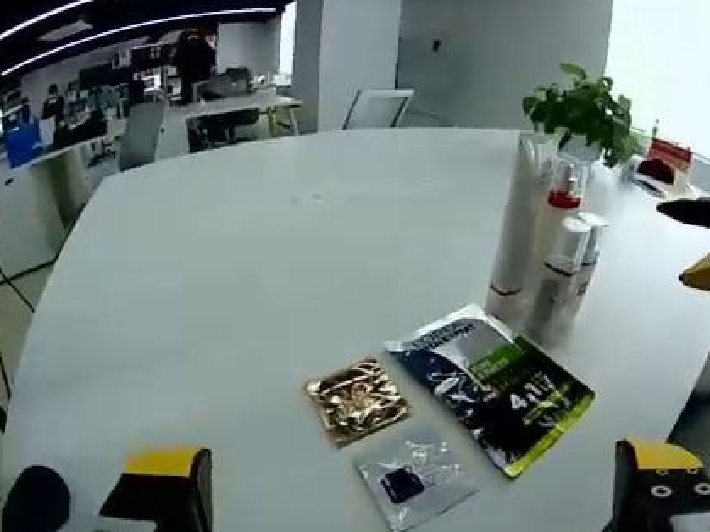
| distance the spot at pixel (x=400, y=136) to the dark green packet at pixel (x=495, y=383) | 40 inches |
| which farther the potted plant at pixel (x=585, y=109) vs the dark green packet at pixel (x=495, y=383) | the potted plant |
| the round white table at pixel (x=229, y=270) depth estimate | 17 inches |
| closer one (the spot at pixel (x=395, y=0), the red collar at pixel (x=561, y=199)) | the red collar at pixel (x=561, y=199) |
